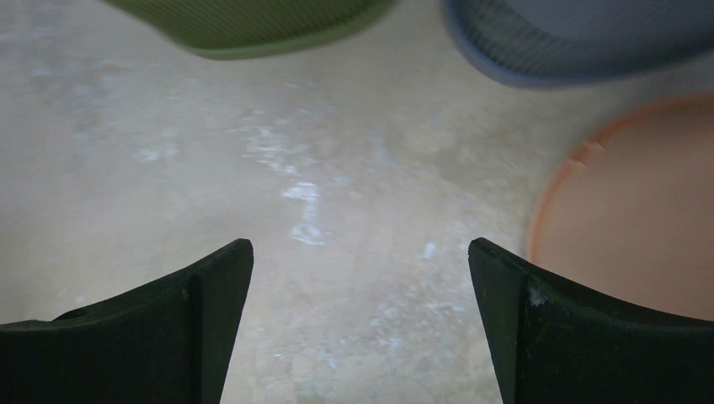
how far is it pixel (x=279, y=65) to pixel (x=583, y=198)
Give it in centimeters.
28.4cm
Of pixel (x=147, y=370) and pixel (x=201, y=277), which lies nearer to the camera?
Pixel (x=147, y=370)
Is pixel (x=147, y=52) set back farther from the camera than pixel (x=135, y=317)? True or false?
True
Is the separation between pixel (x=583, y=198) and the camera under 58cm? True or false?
True
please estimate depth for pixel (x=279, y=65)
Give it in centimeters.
31.7cm
